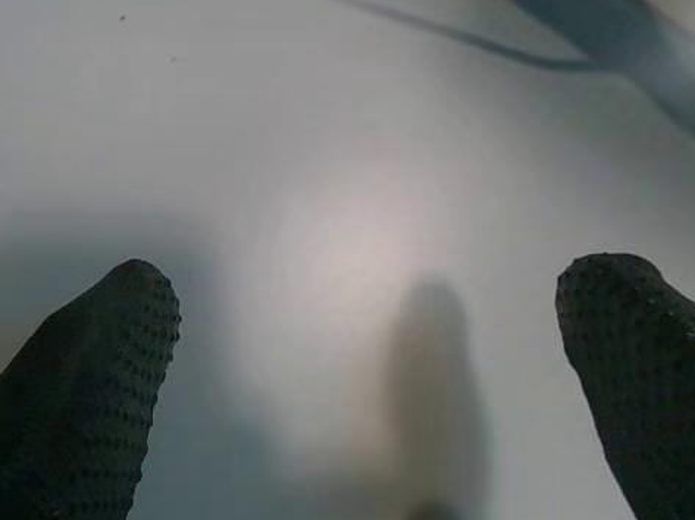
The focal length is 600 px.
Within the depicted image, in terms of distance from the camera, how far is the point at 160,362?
0.295ft

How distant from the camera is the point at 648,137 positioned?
20.0 centimetres

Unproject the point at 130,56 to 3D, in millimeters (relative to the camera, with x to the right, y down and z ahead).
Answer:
(-56, -52, 148)

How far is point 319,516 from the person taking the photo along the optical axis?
107mm

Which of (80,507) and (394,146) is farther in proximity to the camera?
(394,146)

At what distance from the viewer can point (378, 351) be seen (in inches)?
5.01

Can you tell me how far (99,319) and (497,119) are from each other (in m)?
0.14

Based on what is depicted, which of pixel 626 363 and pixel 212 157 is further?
pixel 212 157

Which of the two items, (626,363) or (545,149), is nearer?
(626,363)

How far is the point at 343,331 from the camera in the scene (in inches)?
5.01

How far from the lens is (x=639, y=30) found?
0.23 meters

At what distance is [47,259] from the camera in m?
0.11

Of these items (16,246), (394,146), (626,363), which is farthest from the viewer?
(394,146)

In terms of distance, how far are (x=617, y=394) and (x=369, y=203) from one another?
0.250 feet

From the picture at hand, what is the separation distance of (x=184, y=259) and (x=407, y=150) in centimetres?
7.0

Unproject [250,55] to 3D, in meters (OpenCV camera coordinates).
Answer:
(-0.027, -0.057, 0.162)

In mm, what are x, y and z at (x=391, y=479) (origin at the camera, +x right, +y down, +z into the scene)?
(8, 42, 115)

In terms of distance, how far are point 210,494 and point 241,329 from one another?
32 mm

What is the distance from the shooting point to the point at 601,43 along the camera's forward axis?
22.0 cm

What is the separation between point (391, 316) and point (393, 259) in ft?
0.05

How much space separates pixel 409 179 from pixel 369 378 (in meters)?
0.06

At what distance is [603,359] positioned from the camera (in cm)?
9.0

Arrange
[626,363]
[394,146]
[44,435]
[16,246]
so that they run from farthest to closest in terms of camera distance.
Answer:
[394,146] → [16,246] → [626,363] → [44,435]
